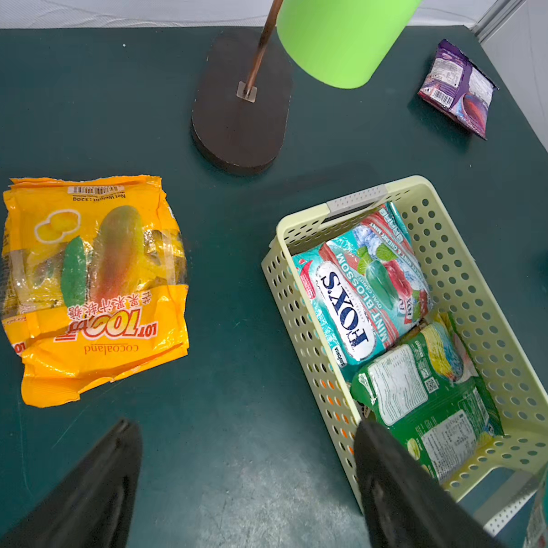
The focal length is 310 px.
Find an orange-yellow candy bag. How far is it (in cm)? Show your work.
Position in the image: (93, 284)
Endpoints: (90, 181), (95, 386)
Span in pixels = √((95 - 90)² + (386 - 181)²) = 205 px
True span ≈ 16.2 cm
Distance = focal length · true span / span in pixels = 310 · 16.2 / 205 = 24.5 cm
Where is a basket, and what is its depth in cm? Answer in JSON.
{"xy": [523, 451], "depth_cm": 29.9}
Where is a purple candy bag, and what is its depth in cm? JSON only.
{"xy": [455, 88], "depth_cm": 51.0}
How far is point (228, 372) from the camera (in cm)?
30.9
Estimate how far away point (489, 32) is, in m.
0.630
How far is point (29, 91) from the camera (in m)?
0.338
